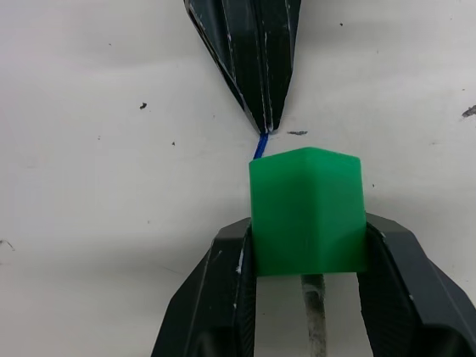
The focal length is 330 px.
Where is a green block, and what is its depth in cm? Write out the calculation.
Pixel: (308, 211)
Endpoints: (305, 147), (311, 273)
Apparent size = √((311 − 305)² + (273 − 147)²) = 126 px
Actual size ≈ 2.9 cm
Depth = focal length × actual size / apparent size = 330 × 2.9 / 126 = 7.6 cm
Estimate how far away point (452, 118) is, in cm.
10.7
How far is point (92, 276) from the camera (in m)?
0.09
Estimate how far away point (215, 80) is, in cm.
10.4
